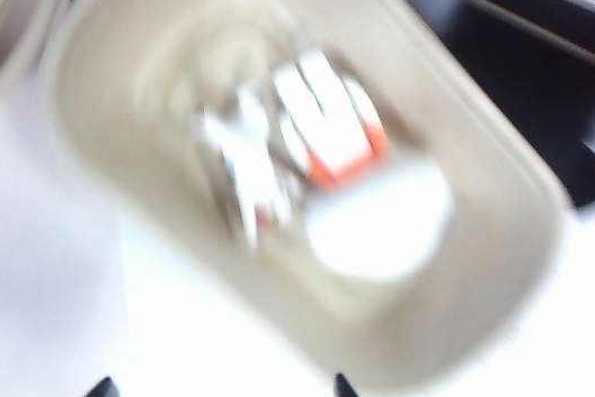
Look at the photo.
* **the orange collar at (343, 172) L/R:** right
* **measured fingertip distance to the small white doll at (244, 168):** 10.8 centimeters
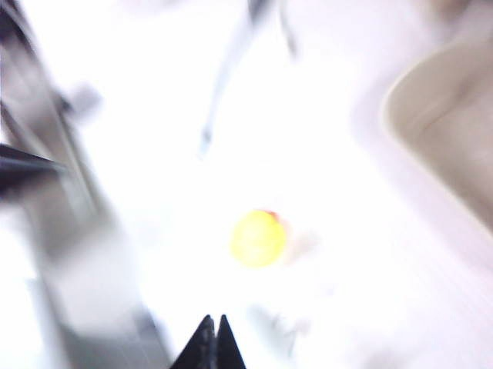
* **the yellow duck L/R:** right
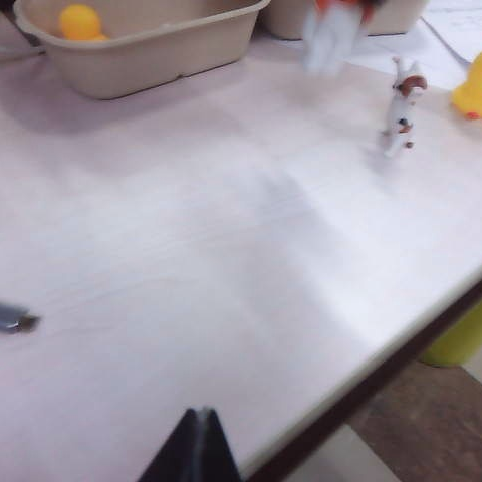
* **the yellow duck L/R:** left
